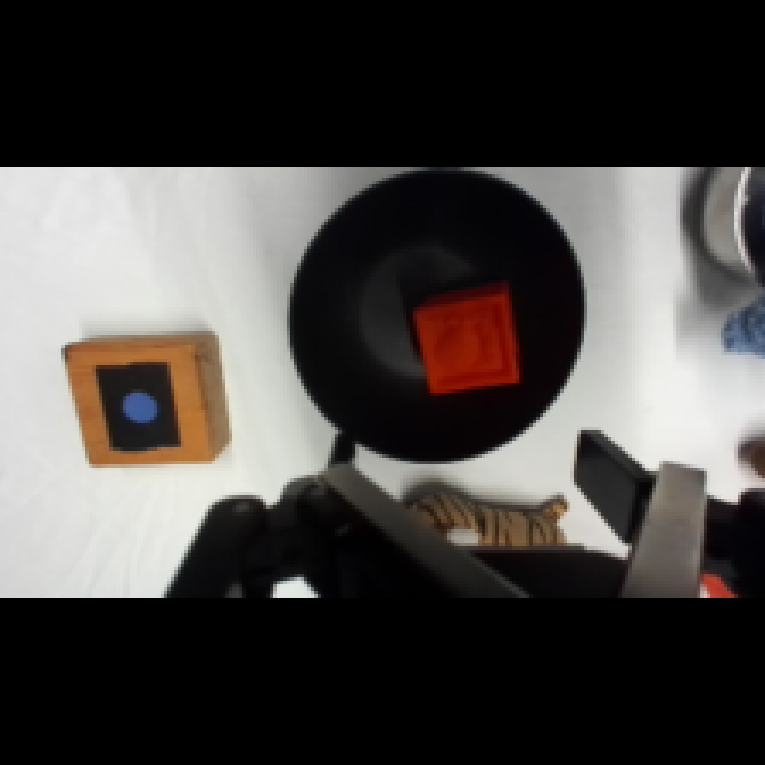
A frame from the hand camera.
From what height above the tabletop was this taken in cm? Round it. 31 cm
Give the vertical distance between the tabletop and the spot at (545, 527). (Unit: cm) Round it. 4 cm
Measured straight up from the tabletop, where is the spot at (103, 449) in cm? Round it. 4 cm
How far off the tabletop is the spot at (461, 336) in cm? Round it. 5 cm
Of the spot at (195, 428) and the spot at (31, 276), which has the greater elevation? The spot at (195, 428)
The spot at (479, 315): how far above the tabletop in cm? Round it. 5 cm
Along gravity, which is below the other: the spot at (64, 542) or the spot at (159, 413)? The spot at (64, 542)
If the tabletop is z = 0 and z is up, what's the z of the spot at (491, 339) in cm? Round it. 5 cm
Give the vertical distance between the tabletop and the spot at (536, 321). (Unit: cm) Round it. 4 cm
